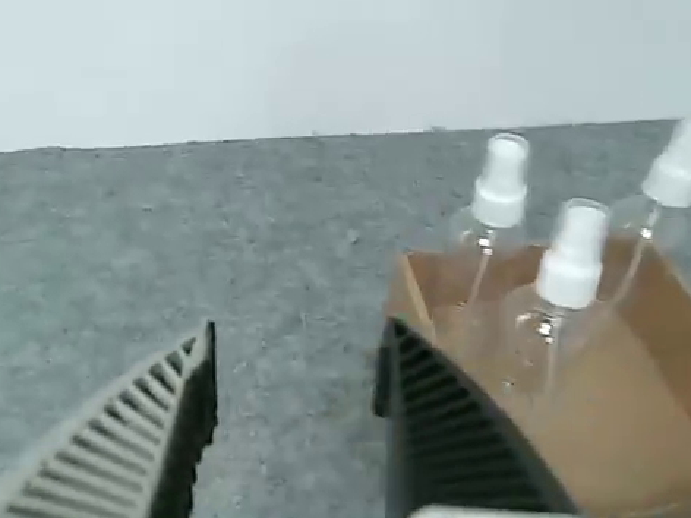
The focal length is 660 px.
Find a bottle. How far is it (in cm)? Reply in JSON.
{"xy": [549, 312], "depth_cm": 28.5}
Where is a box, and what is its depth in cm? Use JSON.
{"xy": [647, 435], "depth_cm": 35.4}
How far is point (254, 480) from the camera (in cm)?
32.6
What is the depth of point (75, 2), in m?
0.419
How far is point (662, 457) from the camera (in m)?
0.346
